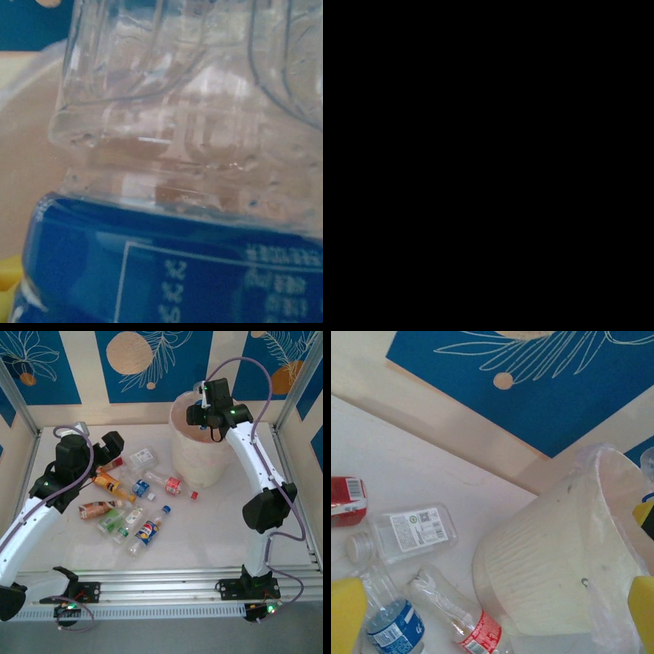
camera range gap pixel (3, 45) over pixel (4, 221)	9 inches
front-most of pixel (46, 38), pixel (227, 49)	pixel (227, 49)
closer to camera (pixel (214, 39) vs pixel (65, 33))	pixel (214, 39)
